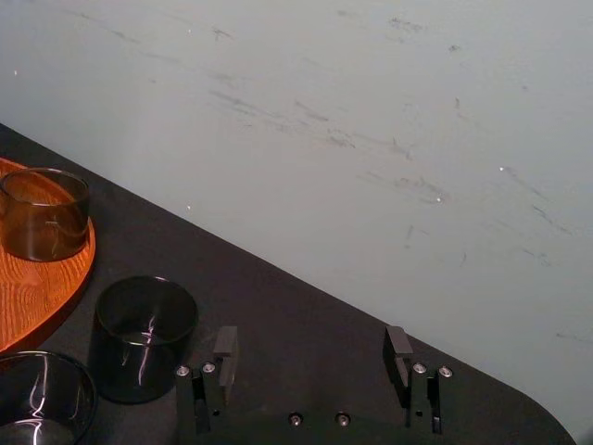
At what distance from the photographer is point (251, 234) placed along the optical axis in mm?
450

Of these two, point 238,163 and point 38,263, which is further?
point 238,163

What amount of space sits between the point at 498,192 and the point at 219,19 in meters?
0.335

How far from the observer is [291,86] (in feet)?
1.247

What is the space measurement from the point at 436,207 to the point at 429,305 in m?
0.115

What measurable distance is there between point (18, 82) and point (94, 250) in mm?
327

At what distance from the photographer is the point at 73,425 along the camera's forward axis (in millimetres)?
210

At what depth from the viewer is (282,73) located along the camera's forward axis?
0.379m

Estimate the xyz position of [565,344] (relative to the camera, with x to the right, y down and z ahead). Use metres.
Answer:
(0.283, 0.123, 0.383)

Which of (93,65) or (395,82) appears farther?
(93,65)

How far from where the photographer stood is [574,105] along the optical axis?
1.030 feet

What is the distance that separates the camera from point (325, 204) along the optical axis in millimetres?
410

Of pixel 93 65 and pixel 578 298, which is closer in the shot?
pixel 578 298

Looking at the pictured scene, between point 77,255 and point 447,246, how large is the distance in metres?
0.365

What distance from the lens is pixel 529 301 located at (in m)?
0.379

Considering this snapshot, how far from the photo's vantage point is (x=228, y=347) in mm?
161

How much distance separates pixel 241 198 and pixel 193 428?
0.325 metres

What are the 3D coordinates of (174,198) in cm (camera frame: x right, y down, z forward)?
(-15.9, -3.8, 46.7)

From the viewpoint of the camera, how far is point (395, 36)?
1.107ft

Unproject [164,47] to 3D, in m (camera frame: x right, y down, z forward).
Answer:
(-0.151, -0.203, 0.407)

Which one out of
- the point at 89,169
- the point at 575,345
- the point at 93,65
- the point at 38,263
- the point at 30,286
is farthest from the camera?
the point at 89,169

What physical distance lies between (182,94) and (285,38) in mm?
137

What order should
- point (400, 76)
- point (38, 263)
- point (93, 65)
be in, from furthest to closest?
point (93, 65), point (400, 76), point (38, 263)
